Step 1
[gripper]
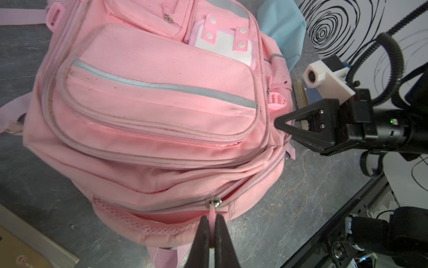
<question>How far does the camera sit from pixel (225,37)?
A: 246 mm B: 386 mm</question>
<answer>A</answer>
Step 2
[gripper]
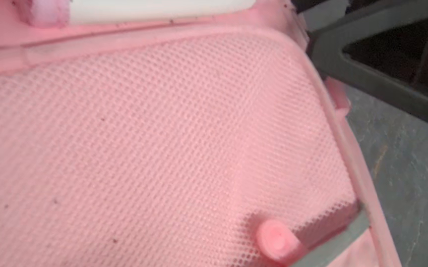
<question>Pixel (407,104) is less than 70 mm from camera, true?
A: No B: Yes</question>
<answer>A</answer>
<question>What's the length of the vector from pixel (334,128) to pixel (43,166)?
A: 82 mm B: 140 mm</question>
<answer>B</answer>
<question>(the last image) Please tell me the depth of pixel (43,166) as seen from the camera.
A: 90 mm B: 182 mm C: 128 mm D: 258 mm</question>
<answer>A</answer>
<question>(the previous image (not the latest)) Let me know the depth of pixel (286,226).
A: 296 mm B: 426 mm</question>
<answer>A</answer>
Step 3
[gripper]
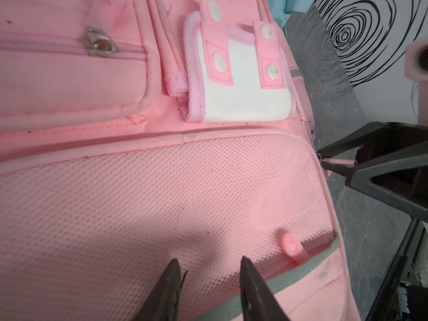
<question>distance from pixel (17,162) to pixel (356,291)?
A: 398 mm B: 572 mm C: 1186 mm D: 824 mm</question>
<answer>A</answer>
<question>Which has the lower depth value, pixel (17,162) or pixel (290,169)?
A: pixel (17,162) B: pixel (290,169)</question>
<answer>A</answer>
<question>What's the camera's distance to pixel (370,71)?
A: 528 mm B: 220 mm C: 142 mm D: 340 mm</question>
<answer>A</answer>
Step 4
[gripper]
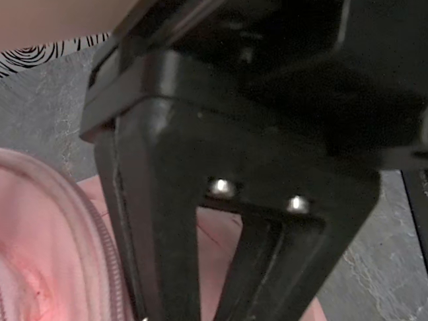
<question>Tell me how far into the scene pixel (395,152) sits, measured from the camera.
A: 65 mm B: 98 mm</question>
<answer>B</answer>
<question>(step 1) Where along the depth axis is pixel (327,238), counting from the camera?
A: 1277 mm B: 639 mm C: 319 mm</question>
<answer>C</answer>
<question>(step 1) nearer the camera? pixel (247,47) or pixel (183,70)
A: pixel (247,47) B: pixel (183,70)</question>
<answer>B</answer>
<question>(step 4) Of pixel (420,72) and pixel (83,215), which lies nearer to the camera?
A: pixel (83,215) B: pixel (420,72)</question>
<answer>B</answer>
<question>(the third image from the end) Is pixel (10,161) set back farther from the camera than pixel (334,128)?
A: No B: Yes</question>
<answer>A</answer>
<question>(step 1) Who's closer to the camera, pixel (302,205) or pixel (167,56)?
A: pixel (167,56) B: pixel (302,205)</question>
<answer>A</answer>
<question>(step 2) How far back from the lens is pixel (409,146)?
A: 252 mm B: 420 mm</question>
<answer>B</answer>
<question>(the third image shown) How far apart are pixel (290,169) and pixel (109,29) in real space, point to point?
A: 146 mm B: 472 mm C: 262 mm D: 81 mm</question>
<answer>A</answer>
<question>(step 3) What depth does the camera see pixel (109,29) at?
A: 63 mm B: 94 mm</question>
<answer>B</answer>
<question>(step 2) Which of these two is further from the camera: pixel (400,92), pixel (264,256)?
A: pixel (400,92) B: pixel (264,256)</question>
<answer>A</answer>
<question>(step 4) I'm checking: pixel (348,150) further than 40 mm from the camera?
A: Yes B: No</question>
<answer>A</answer>
